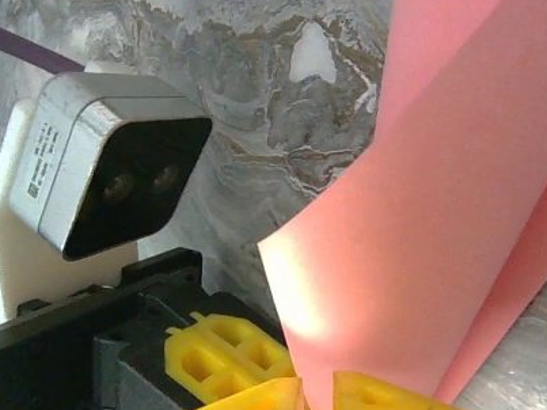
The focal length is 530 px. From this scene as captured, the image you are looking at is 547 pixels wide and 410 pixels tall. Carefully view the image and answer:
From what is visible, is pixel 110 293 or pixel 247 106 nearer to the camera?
pixel 110 293

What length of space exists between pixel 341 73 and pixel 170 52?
0.111 metres

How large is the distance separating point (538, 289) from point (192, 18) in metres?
0.168

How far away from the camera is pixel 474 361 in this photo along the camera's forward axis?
11.4cm

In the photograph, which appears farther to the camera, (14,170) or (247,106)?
(247,106)

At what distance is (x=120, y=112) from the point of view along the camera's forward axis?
0.400ft

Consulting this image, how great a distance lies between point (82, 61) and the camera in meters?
0.334

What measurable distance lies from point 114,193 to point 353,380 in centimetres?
7.7

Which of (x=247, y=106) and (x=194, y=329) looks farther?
(x=247, y=106)

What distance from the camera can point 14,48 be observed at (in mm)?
177

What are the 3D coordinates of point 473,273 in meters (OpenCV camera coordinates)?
(0.038, 0.013, 0.099)

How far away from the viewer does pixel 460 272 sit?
0.099m

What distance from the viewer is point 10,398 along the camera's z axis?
0.131 meters

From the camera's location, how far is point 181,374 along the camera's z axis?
0.449 feet

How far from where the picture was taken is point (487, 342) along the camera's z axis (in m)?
0.111

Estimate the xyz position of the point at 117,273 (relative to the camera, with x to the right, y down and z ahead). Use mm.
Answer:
(-52, 23, 184)

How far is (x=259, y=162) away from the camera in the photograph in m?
0.183

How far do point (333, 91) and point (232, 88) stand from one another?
0.180ft

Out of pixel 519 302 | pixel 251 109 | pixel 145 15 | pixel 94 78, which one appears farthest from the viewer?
pixel 145 15

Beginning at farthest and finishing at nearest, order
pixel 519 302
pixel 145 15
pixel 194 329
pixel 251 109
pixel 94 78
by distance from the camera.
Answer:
pixel 145 15
pixel 251 109
pixel 194 329
pixel 94 78
pixel 519 302

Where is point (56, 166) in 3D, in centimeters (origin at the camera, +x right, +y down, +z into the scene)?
(-5.0, -0.9, 12.6)

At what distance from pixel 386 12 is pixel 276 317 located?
0.104 metres

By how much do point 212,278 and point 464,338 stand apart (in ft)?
0.411
